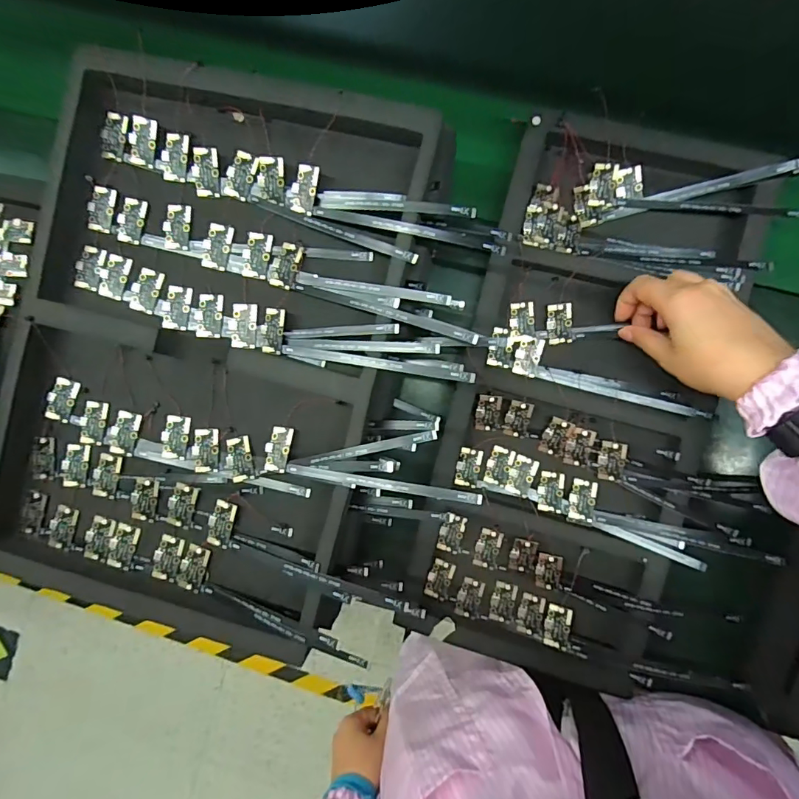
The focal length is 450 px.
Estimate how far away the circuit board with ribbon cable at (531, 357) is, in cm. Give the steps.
Endpoints: (496, 357), (711, 414)
Actual size ≈ 20.2 cm
Size in the image = √((711 - 496)² + (414 - 357)²) = 222 px
Distance from the camera = focal length × actual size / size in the image = 450 × 20.2 / 222 = 40.9 cm
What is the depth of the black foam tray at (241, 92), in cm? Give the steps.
Endpoints: (48, 177), (429, 177)
Actual size ≈ 30.8 cm
Size in the image = 429 - 48 = 381 px
Distance from the camera = focal length × actual size / size in the image = 450 × 30.8 / 381 = 36.4 cm
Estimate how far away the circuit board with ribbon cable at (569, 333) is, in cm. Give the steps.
Endpoints: (544, 336), (621, 324)
Actual size ≈ 7.2 cm
Size in the image = √((621 - 544)² + (336 - 324)²) = 78 px
Distance from the camera = focal length × actual size / size in the image = 450 × 7.2 / 78 = 41.5 cm
